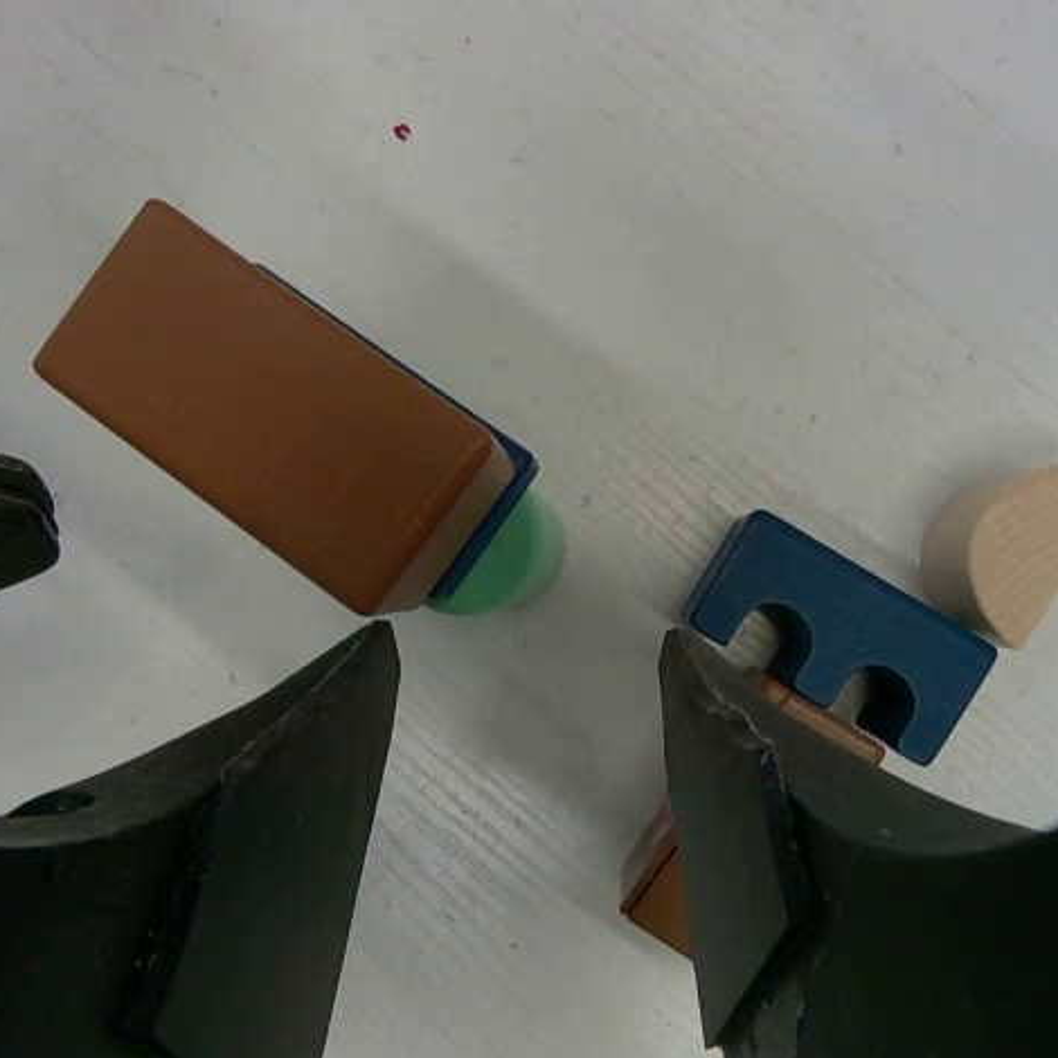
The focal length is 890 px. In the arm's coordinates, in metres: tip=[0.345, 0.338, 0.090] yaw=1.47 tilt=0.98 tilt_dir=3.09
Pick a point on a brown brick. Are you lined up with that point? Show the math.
Brown brick: at (271, 440)
Going straight down, the gripper lands at: (557, 645)
Error right in the image ~ -0.030 m
Error up in the image ~ 0.028 m
Image right, in the arm's axes = (cos(yaw), sin(yaw)) = (cos(1.47), sin(1.47)) = (0.101, 0.995)
Image up, in the arm's axes = (-sin(yaw), cos(yaw)) = (-0.995, 0.101)
Move = error right * image right + error up * image up = -0.030 * (0.101, 0.995) + 0.028 * (-0.995, 0.101) = (-0.031, -0.027) m
New position = tip + move = (0.345, 0.338) + (-0.031, -0.027) = (0.314, 0.311) m
Distance to move = sqrt((-0.031)**2 + (-0.027)**2) = 0.041 m
Lined up (within 0.02 m)? 0.041 >= 0.02, so no
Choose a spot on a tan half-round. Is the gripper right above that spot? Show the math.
Tan half-round: at (1014, 548)
Going straight down, the gripper lands at: (557, 645)
Error right in the image ~ 0.098 m
Error up in the image ~ 0.022 m
Image right, in the arm's axes = (cos(yaw), sin(yaw)) = (cos(1.47), sin(1.47)) = (0.101, 0.995)
Image up, in the arm's axes = (-sin(yaw), cos(yaw)) = (-0.995, 0.101)
Move = error right * image right + error up * image up = 0.098 * (0.101, 0.995) + 0.022 * (-0.995, 0.101) = (-0.012, 0.100) m
New position = tip + move = (0.345, 0.338) + (-0.012, 0.100) = (0.333, 0.438) m
Distance to move = sqrt((-0.012)**2 + 0.100**2) = 0.101 m
Lined up (within 0.02 m)? 0.101 >= 0.02, so no
